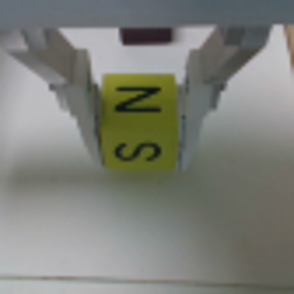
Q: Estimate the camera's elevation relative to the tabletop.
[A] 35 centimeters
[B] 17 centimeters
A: [B]
